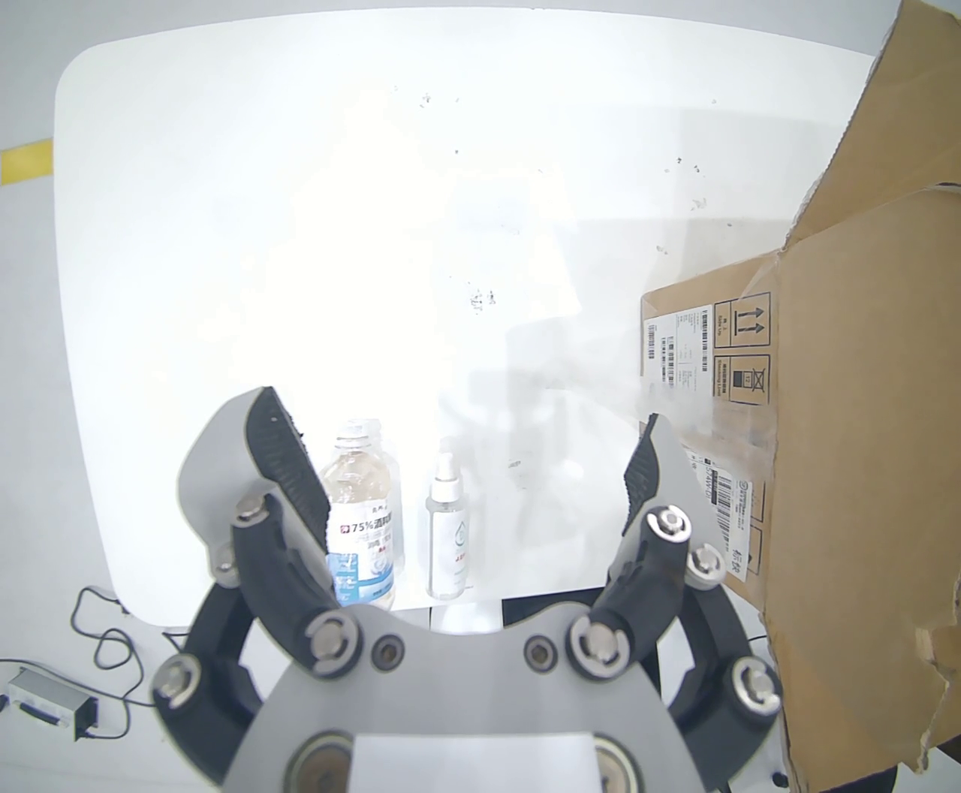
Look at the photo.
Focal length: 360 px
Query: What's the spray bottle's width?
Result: roughly 3.7 cm
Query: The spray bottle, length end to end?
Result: around 15.3 cm
